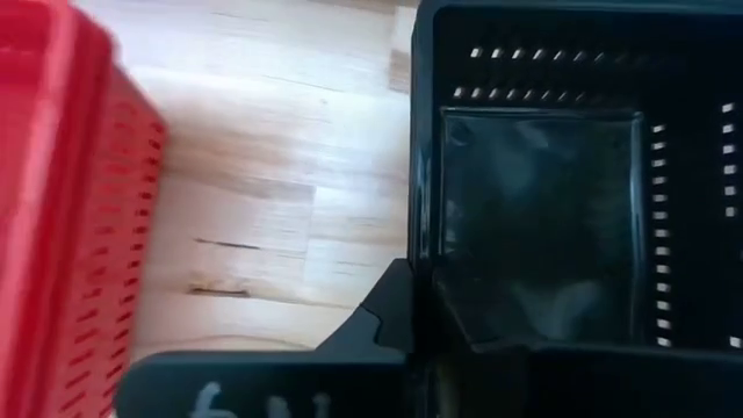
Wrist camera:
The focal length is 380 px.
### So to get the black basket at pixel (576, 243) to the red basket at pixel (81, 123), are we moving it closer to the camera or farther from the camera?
Closer.

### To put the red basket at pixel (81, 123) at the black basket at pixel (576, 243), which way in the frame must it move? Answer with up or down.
Down.

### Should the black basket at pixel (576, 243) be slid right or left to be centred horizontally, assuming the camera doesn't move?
Left.

